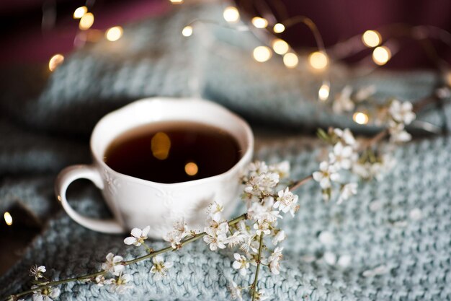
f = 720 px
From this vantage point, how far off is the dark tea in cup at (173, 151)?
47.1 centimeters
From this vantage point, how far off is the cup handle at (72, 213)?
43.5 centimeters
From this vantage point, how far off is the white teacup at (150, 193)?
41.0 centimeters
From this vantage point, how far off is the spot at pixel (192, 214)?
42.2 centimeters
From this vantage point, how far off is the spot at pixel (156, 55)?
55.1 centimeters
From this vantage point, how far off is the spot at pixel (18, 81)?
57.4 centimeters
